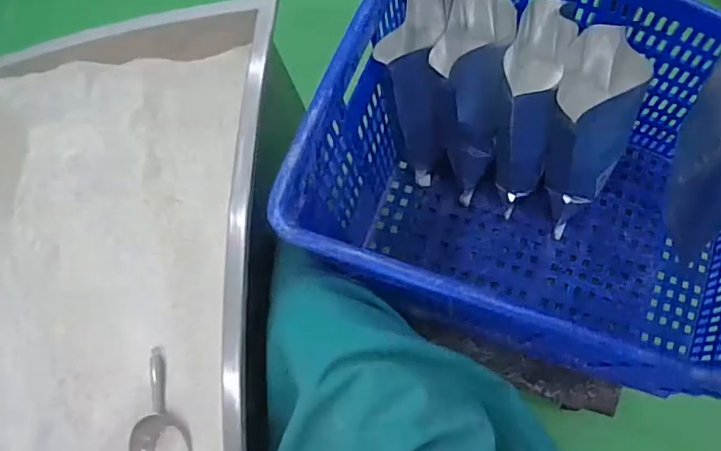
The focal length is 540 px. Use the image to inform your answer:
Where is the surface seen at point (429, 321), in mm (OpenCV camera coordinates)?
(105, 145, 811)

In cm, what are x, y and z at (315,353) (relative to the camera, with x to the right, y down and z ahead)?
(-4.2, 11.2, 47.0)

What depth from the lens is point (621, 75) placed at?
0.67 metres

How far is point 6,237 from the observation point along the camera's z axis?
29.24 inches

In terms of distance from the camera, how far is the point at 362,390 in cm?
45.3

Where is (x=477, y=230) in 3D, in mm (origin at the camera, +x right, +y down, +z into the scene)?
(186, 7, 851)

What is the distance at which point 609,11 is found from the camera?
59.6cm

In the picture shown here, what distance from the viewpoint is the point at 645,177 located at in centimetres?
82.1

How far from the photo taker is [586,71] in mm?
671

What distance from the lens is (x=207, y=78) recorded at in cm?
70.5

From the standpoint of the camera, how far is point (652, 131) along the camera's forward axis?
2.610 ft

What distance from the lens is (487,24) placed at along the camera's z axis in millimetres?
698
